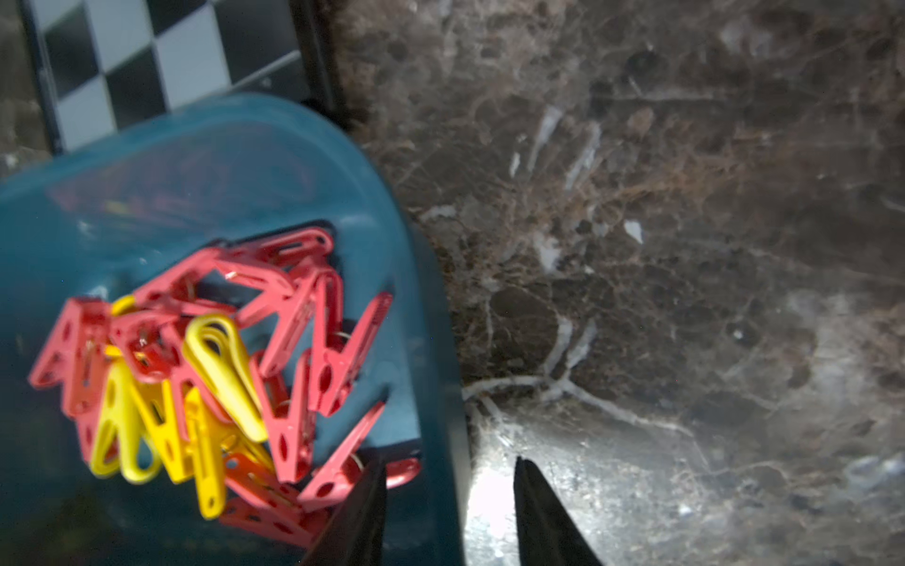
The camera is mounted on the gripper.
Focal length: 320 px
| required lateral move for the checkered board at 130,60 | left |
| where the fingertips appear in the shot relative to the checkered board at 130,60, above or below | below |
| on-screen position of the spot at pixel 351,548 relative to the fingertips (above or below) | below |
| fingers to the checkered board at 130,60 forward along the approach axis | 9.7 cm |
